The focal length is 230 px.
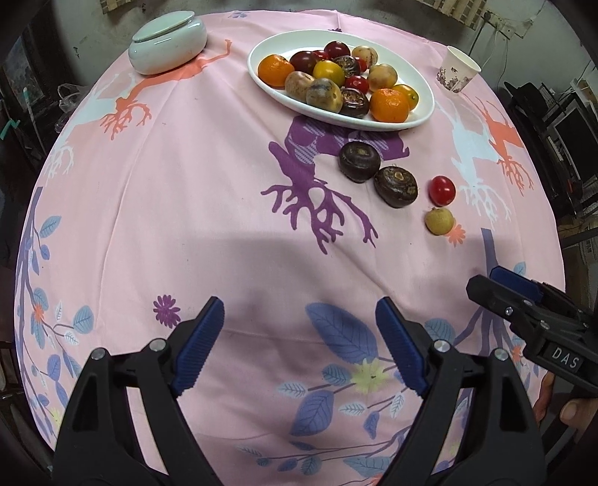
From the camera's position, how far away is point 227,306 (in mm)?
169

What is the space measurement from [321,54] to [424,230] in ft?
0.86

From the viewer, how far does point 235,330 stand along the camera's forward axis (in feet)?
0.54

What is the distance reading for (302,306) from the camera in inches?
6.86

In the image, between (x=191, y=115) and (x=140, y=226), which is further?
(x=191, y=115)

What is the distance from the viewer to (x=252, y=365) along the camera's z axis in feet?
0.51

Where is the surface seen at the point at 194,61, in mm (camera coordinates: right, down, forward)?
(-168, -282, 259)

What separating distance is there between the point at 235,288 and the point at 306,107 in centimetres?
17.5

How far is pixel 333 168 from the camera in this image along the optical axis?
214 mm

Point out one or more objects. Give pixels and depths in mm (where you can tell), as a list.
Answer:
- pale green lidded bowl (168, 37)
- red tomato (442, 190): 200 mm
- paper cup (458, 73): 242 mm
- white oval plate (424, 111): 229 mm
- small yellow-green fruit (439, 221): 189 mm

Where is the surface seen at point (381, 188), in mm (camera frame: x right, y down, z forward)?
(75, -45, 198)

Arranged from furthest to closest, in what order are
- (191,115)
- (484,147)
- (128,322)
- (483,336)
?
1. (484,147)
2. (191,115)
3. (483,336)
4. (128,322)

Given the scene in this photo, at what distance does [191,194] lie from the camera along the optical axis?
192mm

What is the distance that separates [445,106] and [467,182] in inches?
5.95

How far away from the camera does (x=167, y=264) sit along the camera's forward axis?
0.564 ft

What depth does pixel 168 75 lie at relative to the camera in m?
0.25

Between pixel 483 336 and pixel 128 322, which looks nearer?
pixel 128 322

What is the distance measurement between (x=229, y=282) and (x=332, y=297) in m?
0.08
